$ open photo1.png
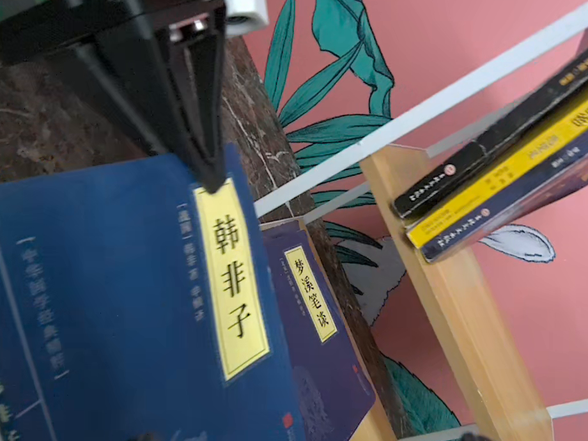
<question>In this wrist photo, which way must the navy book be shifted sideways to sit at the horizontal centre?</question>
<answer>right</answer>
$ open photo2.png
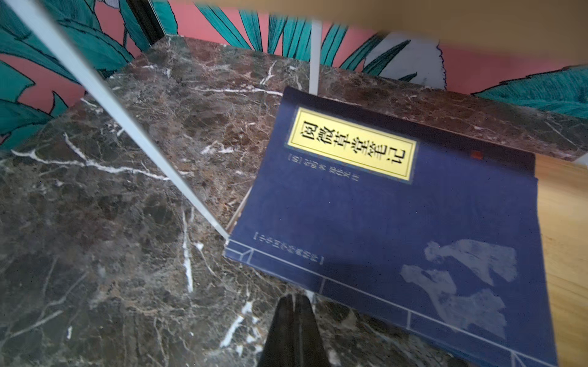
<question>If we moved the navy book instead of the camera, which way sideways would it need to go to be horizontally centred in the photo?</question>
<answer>left</answer>
